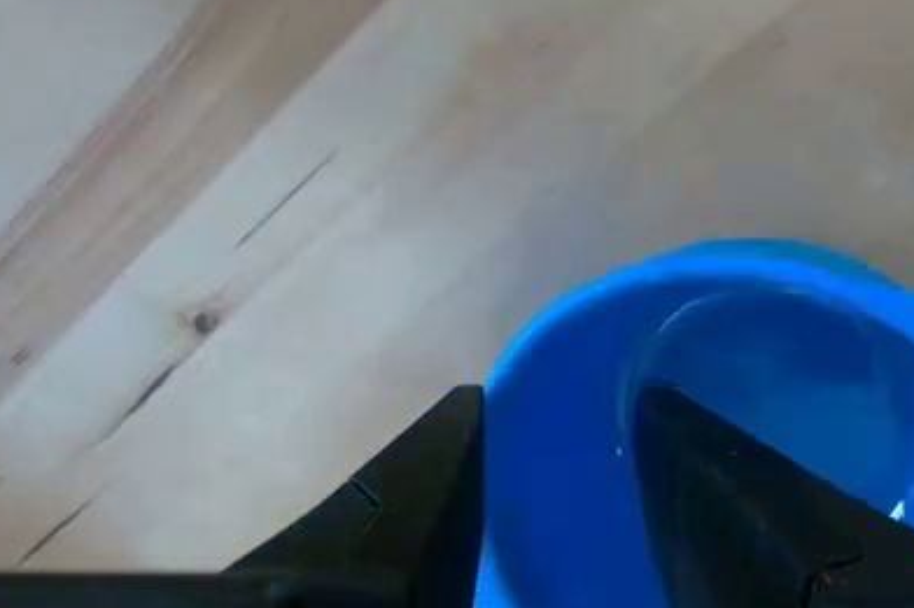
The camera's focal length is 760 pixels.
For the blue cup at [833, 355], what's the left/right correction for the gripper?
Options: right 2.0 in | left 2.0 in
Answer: right 2.0 in
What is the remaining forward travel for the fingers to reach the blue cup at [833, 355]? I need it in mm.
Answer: 29 mm.
